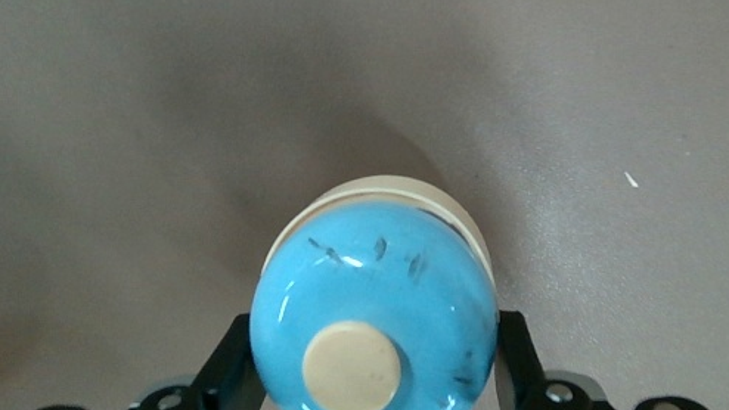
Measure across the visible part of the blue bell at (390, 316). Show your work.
Physical size ~ 5.6 cm
Edge pixels: (251, 316), (496, 316)
Size in the image = 496 - 251 = 245 px
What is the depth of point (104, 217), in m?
0.193
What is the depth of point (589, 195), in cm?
19.1
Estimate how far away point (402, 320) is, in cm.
11.8
